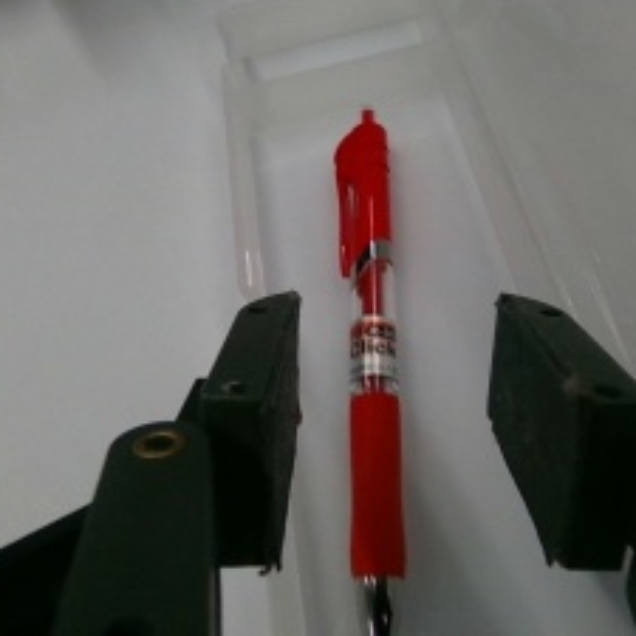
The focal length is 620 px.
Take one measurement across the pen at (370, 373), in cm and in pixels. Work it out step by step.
True size ≈ 1.1 cm
Edges: (352, 374), (397, 372)
Apparent size = √((397 - 352)² + (374 - 372)²) = 45 px
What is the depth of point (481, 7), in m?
0.222
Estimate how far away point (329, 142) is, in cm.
19.9
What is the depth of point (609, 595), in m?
0.122
